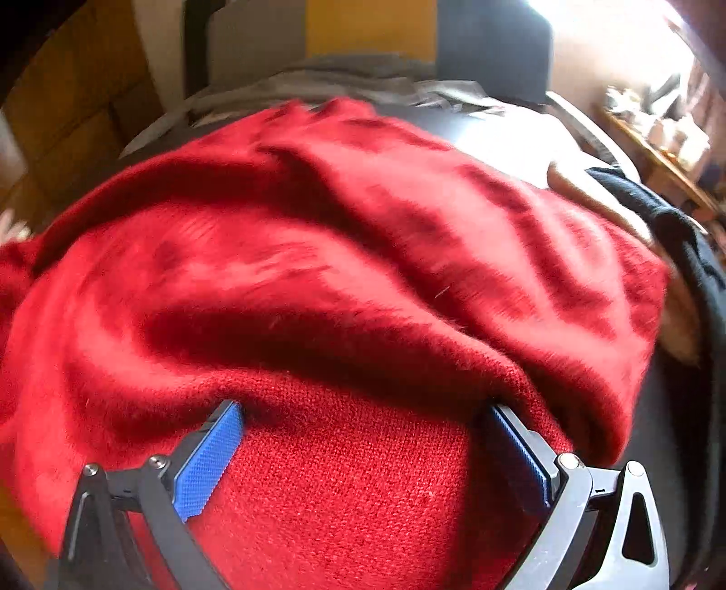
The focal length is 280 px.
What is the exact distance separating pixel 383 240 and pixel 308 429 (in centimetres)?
8.8

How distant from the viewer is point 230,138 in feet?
0.702

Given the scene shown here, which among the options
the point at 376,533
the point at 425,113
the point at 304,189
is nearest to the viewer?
the point at 376,533

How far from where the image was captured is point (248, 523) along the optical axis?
0.071 m

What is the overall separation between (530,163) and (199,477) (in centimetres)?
37.9

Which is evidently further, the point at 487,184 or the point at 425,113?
the point at 425,113

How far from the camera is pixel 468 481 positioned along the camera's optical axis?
80 millimetres

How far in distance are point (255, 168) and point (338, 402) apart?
0.156m

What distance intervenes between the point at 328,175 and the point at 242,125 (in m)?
0.197

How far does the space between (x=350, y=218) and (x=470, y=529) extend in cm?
14.5

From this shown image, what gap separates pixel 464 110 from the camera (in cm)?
49.3

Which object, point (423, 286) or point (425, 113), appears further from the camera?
point (425, 113)

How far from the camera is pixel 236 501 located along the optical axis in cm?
7.6

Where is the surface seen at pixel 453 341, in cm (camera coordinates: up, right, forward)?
(-1.0, 3.2, 9.4)

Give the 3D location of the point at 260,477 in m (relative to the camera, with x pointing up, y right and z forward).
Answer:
(-0.060, -0.038, 0.085)

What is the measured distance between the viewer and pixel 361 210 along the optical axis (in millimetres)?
132

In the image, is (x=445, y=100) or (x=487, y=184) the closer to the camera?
(x=487, y=184)

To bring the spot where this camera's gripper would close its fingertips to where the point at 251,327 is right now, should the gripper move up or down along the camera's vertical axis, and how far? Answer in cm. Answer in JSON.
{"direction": "up", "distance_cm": 3.1}

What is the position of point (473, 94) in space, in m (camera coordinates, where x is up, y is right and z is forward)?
(0.554, 0.281, 0.494)

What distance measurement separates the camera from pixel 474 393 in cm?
9.6

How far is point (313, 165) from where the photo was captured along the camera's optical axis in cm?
14.7

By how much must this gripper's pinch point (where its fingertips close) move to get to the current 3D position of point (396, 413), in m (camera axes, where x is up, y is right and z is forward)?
(-0.001, 0.012, -0.029)

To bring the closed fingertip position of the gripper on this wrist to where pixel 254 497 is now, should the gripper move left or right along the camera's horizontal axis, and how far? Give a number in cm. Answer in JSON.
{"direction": "left", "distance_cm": 4.0}

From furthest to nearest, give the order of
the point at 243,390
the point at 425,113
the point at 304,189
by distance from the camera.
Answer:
the point at 425,113 > the point at 304,189 > the point at 243,390

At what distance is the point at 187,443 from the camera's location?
0.068m

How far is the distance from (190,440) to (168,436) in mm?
44

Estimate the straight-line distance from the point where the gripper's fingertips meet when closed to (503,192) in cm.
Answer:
14.4
